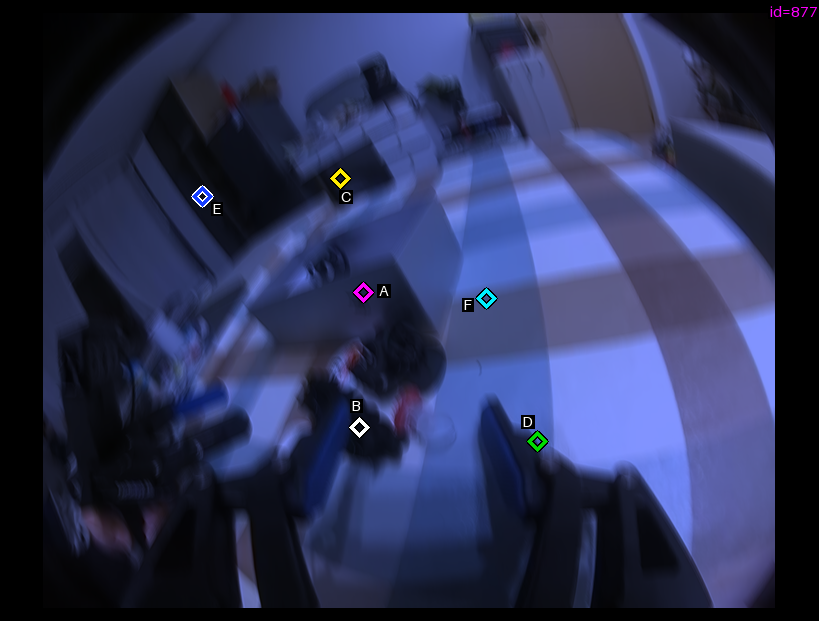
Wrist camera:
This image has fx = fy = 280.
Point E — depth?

Depth: 190.8cm.

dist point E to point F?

300.0cm or so.

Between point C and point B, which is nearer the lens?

Point B is closest.

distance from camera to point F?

Point F sits about 19.2cm away.

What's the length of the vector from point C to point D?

It's about 237.1cm.

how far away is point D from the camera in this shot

11.2cm or so.

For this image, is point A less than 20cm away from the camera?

Yes.

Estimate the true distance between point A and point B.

8.1cm

